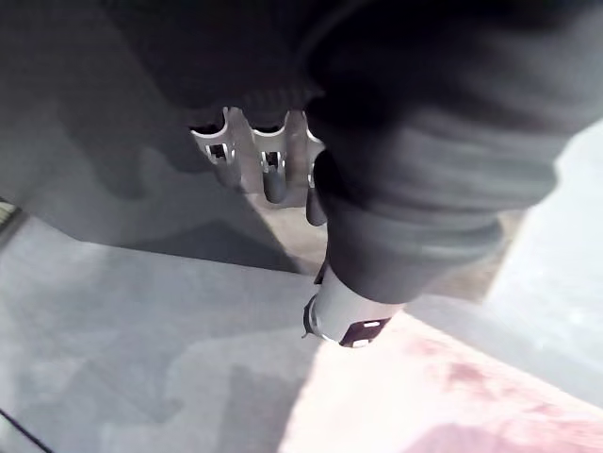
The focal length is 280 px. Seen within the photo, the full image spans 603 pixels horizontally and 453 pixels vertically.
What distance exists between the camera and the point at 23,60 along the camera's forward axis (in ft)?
0.344

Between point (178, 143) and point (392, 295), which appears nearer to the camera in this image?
point (392, 295)

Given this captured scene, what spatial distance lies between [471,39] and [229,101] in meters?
0.073

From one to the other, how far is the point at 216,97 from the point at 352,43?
0.181ft

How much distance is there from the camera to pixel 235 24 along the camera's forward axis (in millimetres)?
61

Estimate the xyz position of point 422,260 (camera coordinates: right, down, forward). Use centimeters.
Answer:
(2.6, 0.5, 6.5)

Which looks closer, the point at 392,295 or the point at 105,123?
the point at 392,295

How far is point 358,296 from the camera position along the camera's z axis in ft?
0.269

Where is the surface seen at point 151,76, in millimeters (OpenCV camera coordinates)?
(-52, -52, 93)

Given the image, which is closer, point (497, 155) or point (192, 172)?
point (497, 155)

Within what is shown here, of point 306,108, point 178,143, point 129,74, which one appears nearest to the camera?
point 306,108

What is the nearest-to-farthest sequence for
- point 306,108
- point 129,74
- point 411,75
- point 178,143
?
point 411,75 → point 306,108 → point 129,74 → point 178,143

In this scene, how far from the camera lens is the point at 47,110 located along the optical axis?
12.3 cm

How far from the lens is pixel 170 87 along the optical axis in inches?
3.38

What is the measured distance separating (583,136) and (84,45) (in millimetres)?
336

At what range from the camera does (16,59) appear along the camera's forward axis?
0.106 meters

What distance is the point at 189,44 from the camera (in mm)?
67

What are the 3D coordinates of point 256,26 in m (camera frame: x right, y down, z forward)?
(-0.011, -0.044, 0.060)

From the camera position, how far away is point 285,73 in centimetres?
6.9

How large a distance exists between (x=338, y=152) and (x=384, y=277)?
3.3 centimetres

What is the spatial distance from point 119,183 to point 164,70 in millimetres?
125

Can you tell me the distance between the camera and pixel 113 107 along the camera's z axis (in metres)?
0.113

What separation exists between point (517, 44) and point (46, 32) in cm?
13.2
